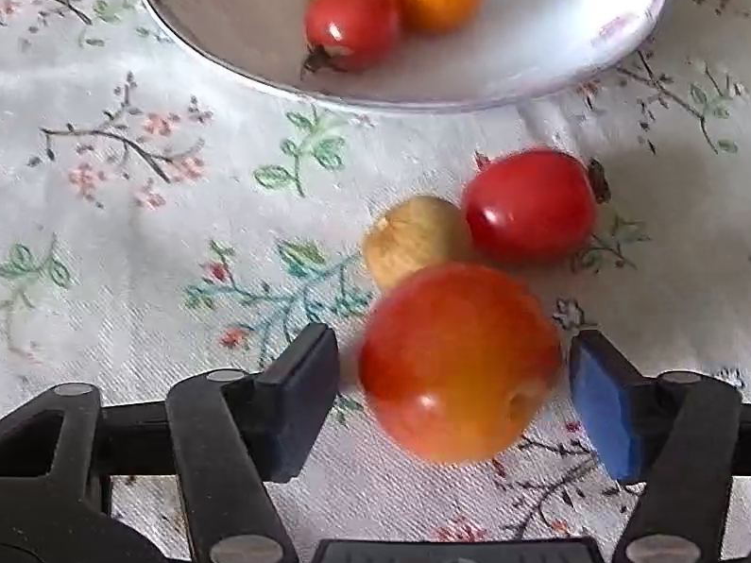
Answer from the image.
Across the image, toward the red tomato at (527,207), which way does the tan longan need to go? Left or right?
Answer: right
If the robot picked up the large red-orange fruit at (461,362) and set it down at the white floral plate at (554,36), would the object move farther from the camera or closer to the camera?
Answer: farther
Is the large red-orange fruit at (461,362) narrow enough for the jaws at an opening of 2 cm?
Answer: no
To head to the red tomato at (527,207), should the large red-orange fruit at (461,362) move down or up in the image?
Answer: up
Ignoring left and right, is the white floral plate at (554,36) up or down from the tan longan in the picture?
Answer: up
